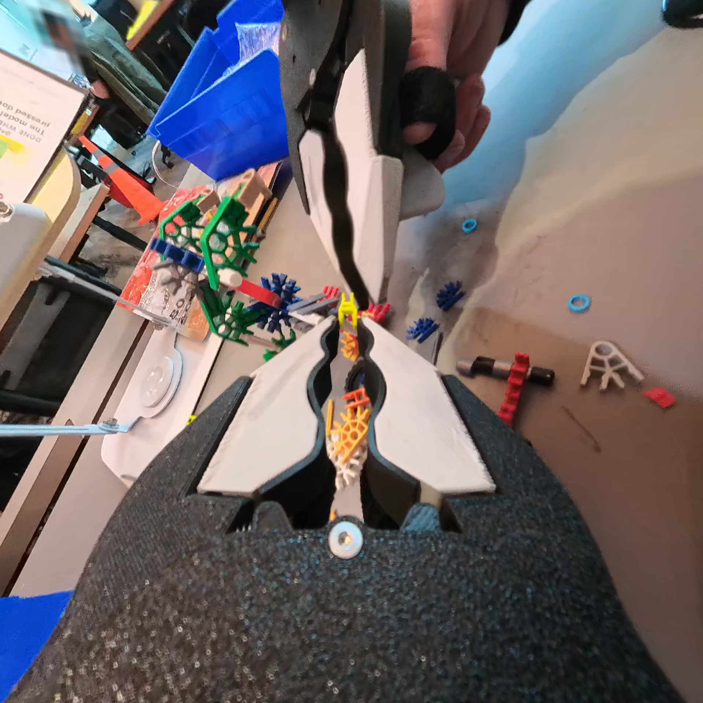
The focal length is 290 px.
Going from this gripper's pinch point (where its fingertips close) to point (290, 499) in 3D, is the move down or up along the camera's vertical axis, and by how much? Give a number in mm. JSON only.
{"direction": "down", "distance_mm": 50}

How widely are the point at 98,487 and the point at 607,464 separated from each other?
0.493 metres

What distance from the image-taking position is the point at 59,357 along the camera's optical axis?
1127 mm

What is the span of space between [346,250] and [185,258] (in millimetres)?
78

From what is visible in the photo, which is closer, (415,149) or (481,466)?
(481,466)

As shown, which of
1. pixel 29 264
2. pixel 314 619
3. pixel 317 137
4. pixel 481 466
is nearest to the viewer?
pixel 314 619

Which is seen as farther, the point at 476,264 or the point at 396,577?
the point at 476,264

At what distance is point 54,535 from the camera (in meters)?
0.374

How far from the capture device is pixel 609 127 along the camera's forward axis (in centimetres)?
18.5

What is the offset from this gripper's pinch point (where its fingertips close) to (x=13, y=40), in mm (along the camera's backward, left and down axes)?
(-3354, 4015, -3681)

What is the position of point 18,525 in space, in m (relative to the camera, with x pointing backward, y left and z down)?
(-0.442, 0.499, 0.260)

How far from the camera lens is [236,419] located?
0.263 ft

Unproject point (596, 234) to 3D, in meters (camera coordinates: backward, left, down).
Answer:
(-0.168, -0.140, -0.067)

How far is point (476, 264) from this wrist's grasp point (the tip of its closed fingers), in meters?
0.107

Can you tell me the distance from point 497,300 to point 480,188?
0.097m

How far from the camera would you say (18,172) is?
0.738 feet

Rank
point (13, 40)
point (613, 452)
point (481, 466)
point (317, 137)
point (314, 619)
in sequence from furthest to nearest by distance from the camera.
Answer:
point (13, 40) > point (317, 137) > point (613, 452) > point (481, 466) > point (314, 619)

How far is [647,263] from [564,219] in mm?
50

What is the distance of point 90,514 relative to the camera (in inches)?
13.69

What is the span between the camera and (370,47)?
112 mm

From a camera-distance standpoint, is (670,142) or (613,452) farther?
(670,142)

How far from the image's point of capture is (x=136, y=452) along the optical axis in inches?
13.20

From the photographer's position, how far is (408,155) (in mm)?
146

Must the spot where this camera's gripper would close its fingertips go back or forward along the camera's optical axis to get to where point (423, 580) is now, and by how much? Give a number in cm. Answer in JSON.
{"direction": "back", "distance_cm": 10.5}

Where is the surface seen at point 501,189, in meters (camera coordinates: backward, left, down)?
(-0.210, -0.107, -0.115)

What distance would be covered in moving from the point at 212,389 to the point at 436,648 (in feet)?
1.013

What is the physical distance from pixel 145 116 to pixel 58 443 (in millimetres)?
3979
